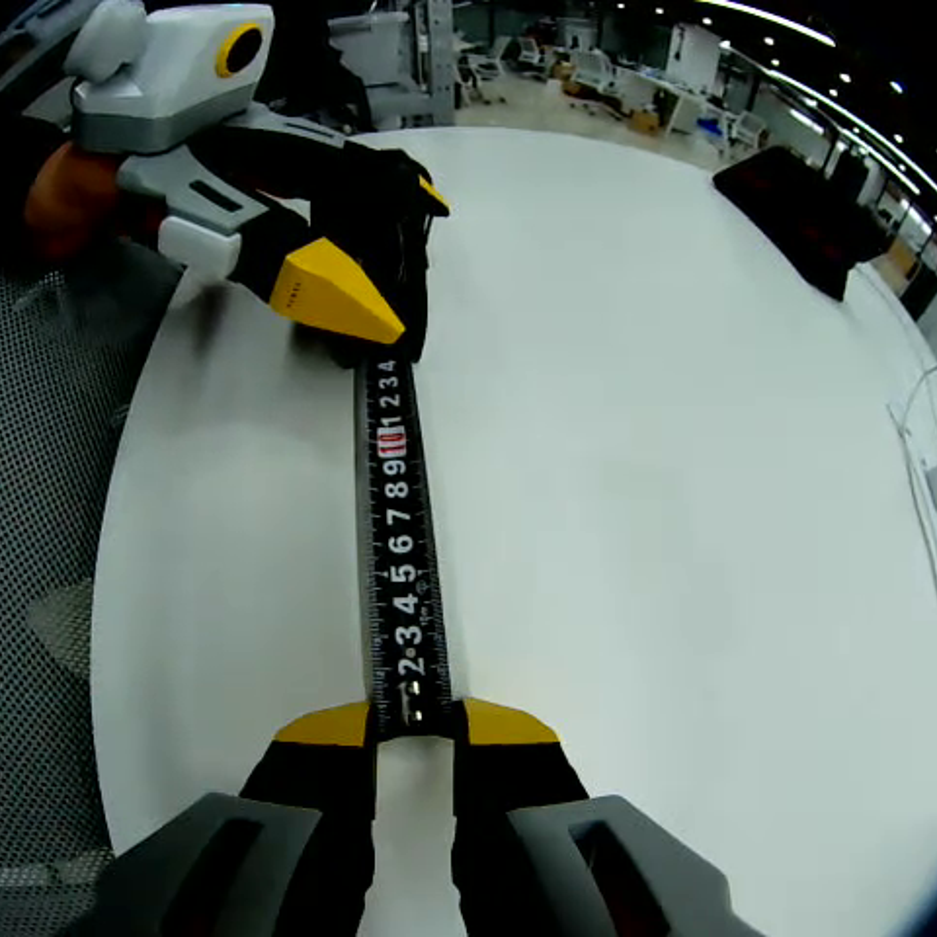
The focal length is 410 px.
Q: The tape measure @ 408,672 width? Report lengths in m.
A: 0.023 m
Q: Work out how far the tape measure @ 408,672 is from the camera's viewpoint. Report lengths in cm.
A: 10.7 cm
